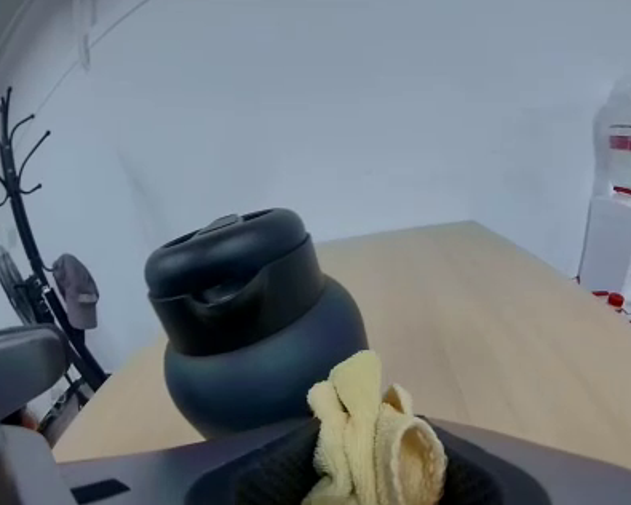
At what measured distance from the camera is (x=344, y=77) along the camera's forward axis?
2.762ft

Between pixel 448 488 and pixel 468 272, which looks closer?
pixel 448 488

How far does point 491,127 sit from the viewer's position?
2.475ft

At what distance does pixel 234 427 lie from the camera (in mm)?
107

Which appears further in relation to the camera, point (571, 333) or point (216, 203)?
point (216, 203)

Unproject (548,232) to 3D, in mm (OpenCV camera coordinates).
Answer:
(1019, -138, 793)

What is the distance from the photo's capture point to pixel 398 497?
5.6 centimetres

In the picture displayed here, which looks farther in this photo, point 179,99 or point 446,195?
point 179,99

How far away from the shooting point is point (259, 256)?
0.361ft

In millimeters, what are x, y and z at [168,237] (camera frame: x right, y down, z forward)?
(-746, -95, 1203)

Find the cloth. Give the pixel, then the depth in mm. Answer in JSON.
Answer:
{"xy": [373, 465], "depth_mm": 68}

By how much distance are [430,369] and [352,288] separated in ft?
1.019

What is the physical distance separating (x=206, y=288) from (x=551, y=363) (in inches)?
14.29

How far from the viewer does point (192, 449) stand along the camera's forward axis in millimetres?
68

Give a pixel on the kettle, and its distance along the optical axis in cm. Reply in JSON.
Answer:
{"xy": [251, 323], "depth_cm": 11.0}

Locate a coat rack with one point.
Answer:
(11, 176)

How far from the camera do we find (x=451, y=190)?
0.865 m

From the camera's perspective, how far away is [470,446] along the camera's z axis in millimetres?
57

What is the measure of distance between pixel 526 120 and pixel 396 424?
1.167 meters

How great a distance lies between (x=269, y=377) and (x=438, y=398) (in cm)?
20.9
